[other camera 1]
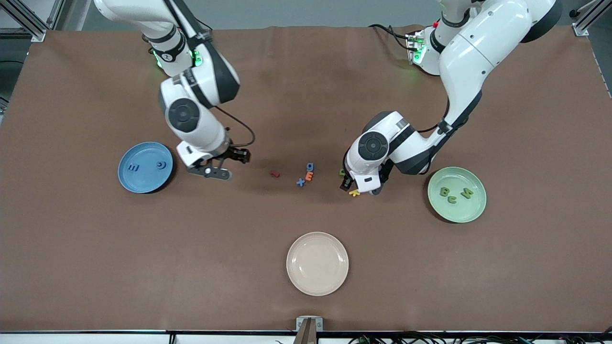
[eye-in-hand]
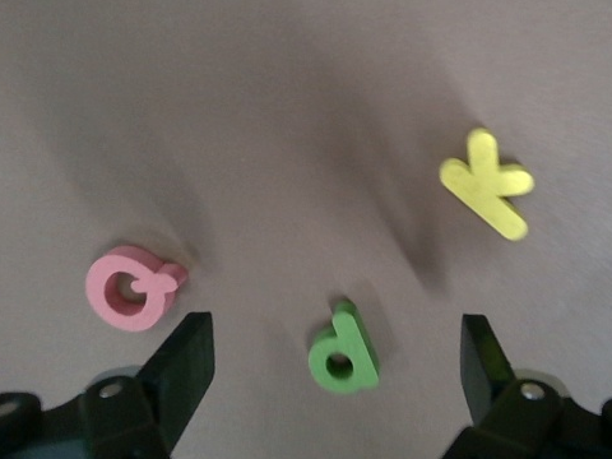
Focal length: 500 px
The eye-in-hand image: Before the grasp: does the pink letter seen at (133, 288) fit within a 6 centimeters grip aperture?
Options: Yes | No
Yes
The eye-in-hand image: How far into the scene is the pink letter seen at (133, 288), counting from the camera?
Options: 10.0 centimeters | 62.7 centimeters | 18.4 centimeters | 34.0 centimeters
18.4 centimeters
